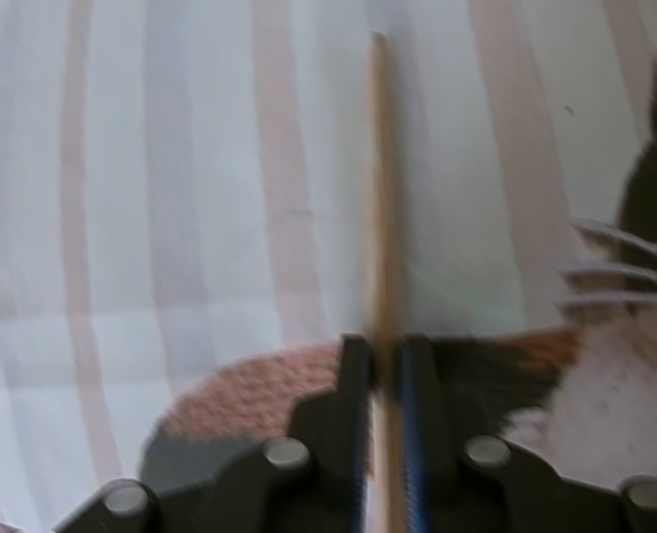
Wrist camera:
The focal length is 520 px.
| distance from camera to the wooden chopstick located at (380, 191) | 13.3 cm |
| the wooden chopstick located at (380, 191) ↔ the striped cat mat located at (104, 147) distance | 9.3 cm |
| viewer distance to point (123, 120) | 15.6 cm |
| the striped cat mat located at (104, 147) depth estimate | 15.7 cm |
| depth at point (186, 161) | 14.9 cm |
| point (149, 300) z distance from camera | 15.2 cm |
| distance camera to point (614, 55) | 11.8 cm |
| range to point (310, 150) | 13.9 cm |
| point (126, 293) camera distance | 15.4 cm |
